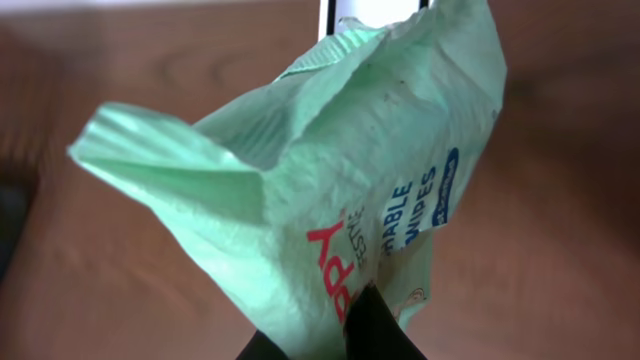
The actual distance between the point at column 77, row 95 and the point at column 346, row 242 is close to 523 mm.
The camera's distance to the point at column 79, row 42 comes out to 474 mm.
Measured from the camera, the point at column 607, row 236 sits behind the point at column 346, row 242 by 150 mm.
